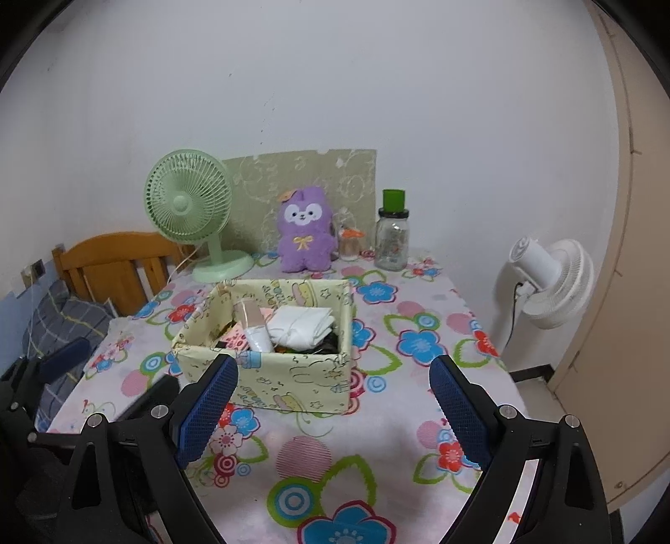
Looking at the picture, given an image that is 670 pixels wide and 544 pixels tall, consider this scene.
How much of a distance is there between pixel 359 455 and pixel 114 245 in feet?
3.319

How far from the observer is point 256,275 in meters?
0.607

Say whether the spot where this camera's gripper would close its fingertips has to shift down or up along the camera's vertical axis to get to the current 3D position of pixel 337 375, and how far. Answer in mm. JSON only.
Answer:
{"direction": "down", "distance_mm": 47}

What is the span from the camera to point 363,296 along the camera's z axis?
504 millimetres

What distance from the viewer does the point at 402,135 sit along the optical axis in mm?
569

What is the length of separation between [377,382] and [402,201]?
389 mm

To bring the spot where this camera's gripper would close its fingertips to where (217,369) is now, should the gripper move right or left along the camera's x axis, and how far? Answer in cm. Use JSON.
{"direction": "left", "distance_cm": 4.9}

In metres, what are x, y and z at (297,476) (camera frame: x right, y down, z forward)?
(-0.035, 0.189, 0.205)

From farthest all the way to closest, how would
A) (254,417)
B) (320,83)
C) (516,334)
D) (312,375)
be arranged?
(516,334), (320,83), (254,417), (312,375)

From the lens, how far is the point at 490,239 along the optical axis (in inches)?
27.14

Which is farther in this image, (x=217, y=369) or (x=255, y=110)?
(x=255, y=110)

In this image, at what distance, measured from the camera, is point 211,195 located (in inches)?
17.95

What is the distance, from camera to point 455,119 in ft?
1.737

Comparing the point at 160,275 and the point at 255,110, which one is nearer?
the point at 255,110

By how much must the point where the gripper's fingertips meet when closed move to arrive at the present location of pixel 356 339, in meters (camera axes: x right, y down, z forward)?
(0.035, 0.045, 0.263)

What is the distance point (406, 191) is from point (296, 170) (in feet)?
0.985

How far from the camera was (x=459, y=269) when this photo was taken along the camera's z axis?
0.744 metres

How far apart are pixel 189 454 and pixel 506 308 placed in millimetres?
1020

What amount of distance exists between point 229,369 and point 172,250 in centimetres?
76.9

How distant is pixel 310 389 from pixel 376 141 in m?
0.600

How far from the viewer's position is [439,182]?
62.4cm

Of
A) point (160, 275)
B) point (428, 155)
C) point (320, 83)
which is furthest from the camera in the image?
point (160, 275)

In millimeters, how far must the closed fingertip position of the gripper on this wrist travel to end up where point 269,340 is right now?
173

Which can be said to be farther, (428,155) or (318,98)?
(428,155)

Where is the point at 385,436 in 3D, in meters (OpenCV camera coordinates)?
(0.057, 0.164, 0.244)

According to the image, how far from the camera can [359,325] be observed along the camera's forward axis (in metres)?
0.423

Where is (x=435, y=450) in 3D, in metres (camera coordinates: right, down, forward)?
(0.110, 0.175, 0.220)
